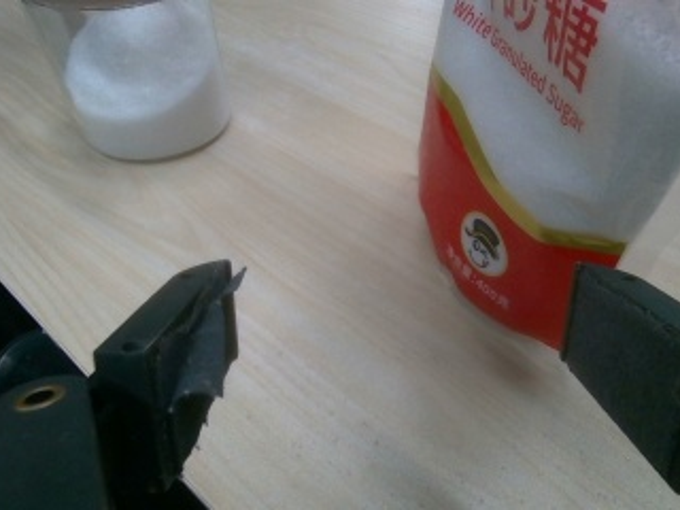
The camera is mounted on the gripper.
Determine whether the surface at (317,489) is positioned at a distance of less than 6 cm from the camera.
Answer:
No
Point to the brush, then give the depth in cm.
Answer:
No brush visible
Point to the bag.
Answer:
(545,160)
